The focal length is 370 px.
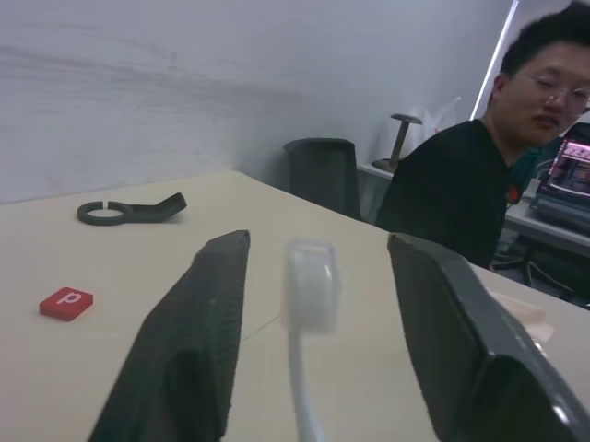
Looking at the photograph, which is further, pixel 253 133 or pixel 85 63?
pixel 253 133

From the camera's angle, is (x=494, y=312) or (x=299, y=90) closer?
(x=494, y=312)

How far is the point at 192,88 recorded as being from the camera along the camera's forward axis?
2.448 ft

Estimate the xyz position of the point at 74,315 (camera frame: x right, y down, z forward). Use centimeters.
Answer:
(-19.3, 8.2, 31.4)

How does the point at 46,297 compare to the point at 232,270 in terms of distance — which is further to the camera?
the point at 46,297

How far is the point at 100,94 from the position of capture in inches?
23.78

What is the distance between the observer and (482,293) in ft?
0.221

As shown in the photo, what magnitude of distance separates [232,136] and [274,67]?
8.00 inches

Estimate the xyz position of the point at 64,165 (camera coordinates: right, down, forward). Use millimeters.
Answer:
(-379, -95, 593)

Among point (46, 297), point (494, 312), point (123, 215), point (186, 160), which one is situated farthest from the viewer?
point (186, 160)

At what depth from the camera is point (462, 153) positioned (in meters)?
0.863

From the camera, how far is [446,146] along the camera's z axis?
878mm

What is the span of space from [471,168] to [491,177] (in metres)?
0.054

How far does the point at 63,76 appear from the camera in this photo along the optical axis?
21.66 inches

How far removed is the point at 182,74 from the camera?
0.715 m

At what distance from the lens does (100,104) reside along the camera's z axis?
608 millimetres

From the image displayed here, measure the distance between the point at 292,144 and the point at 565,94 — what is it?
0.648 m

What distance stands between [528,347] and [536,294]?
25.74 inches

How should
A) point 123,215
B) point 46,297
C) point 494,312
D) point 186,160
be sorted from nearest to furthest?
1. point 494,312
2. point 46,297
3. point 123,215
4. point 186,160

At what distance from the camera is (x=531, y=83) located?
2.631 feet

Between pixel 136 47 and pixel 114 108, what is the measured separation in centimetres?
11.3

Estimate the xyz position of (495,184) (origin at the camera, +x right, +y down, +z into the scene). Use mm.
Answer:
(478, -91, 861)

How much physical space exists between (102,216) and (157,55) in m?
0.325
